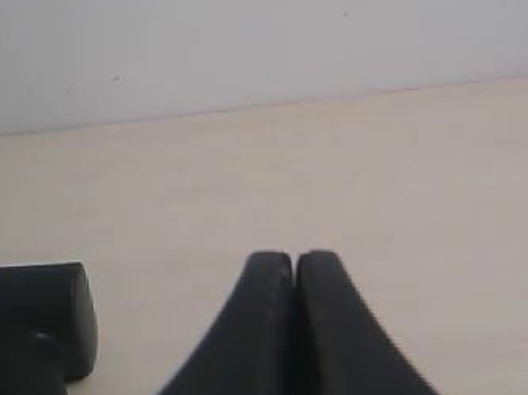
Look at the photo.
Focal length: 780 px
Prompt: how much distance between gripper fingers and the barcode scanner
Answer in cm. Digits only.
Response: 31.8

